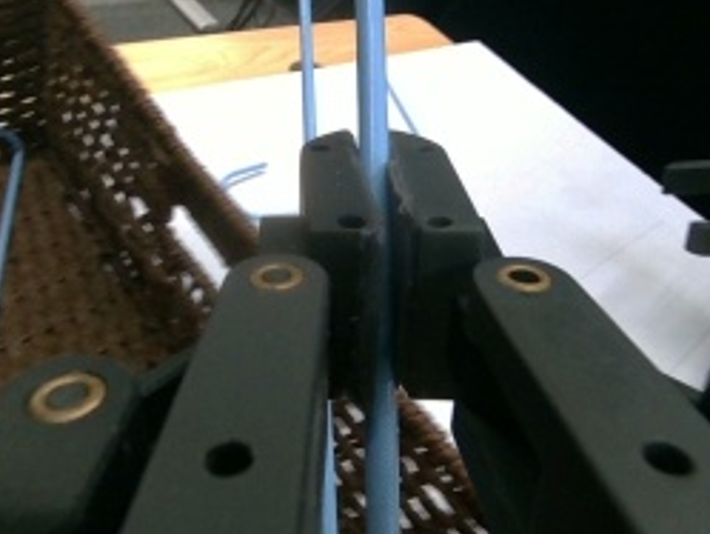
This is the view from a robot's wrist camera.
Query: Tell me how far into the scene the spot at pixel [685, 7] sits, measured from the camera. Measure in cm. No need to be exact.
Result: 111 centimeters.
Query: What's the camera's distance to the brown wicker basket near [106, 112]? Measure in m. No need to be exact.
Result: 0.31 meters.
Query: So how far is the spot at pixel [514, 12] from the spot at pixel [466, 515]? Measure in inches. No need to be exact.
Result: 53 inches.
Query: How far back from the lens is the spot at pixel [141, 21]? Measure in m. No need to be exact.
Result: 1.73 meters.
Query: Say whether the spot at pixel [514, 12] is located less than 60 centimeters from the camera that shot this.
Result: No.
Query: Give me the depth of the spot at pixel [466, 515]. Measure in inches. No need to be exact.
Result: 8 inches.
